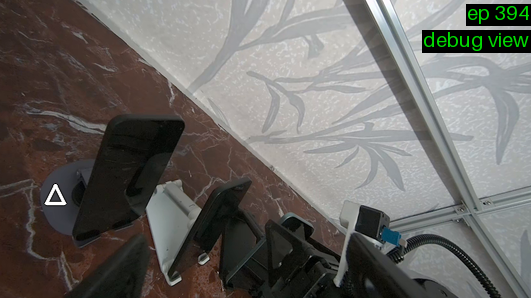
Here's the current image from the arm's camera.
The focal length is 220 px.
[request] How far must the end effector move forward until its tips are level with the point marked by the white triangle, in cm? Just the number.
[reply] 12.4
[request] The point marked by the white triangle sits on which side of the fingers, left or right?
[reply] left
